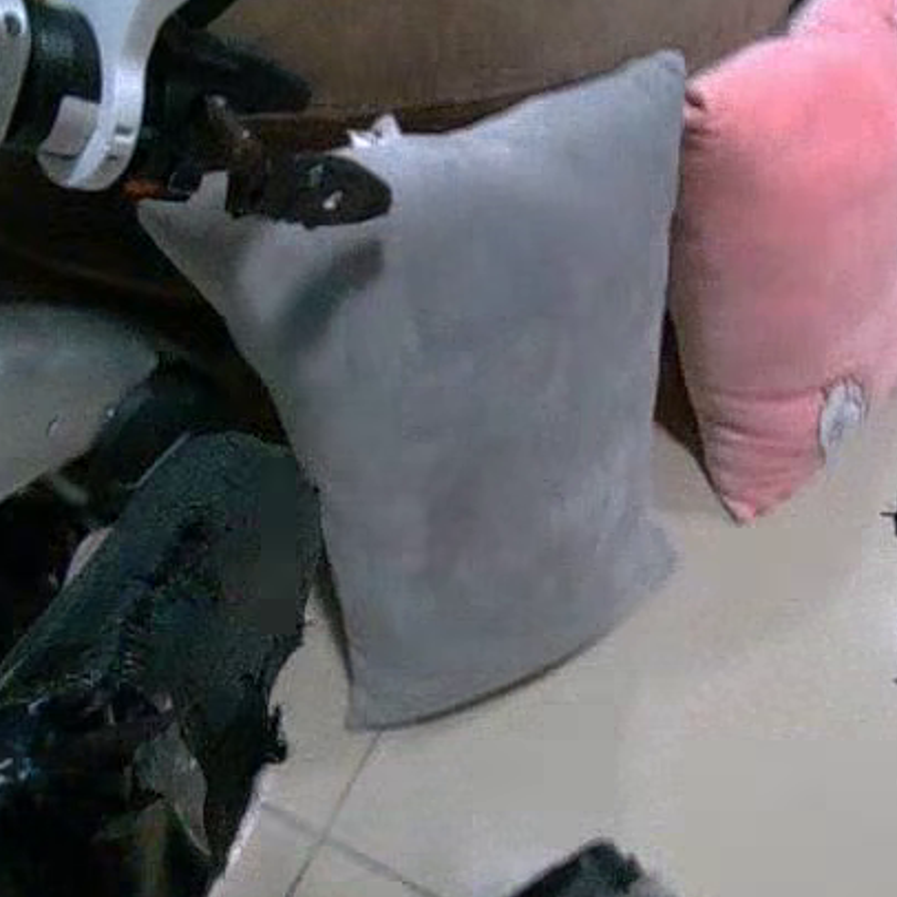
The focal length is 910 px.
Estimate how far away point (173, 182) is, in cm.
32.5
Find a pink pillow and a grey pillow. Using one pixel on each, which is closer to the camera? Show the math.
Pink pillow: pixel (798, 259), depth ≈ 61.2 cm
Grey pillow: pixel (467, 365), depth ≈ 44.8 cm
Depths: 44.8 < 61.2
Closer to the camera: grey pillow
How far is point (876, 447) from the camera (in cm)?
80.4
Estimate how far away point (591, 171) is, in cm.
44.3
